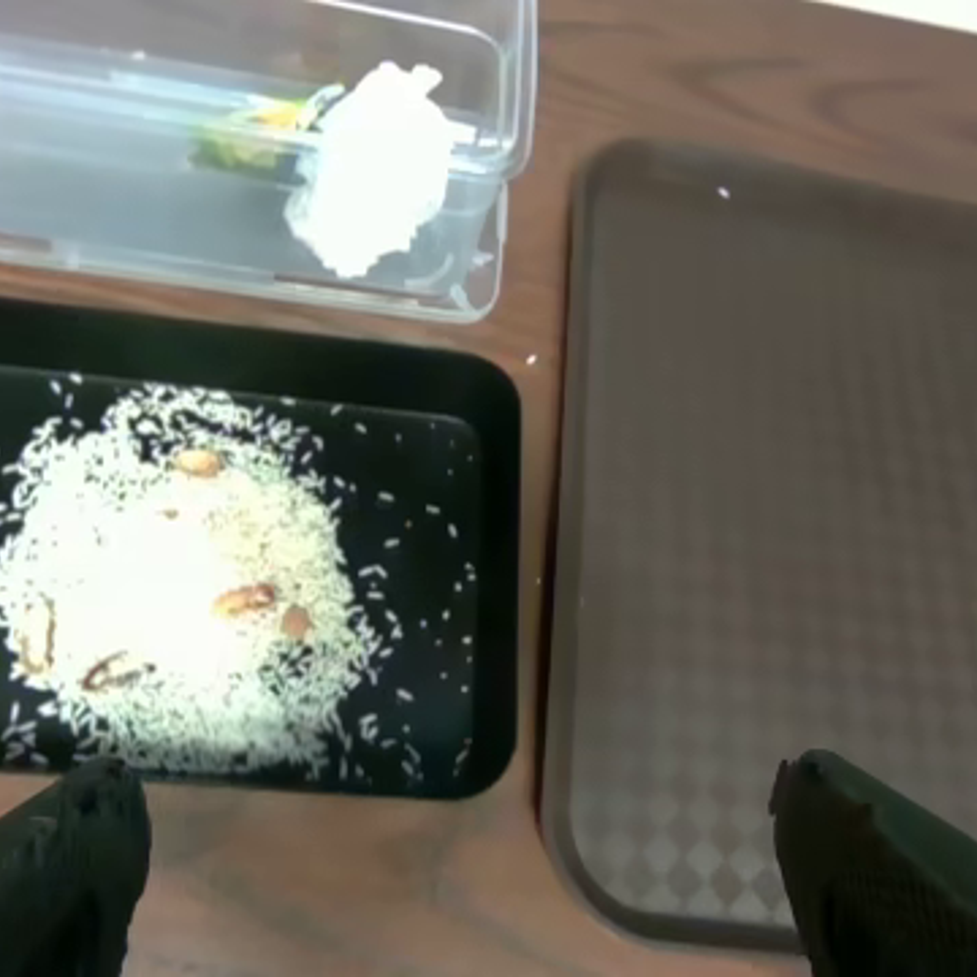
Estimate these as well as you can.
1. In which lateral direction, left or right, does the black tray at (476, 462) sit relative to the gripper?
Confirmed: right.
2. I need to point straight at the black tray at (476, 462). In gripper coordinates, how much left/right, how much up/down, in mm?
You'd move 10 millimeters right and 95 millimeters down.
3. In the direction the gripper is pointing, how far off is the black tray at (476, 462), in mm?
About 300 millimeters.
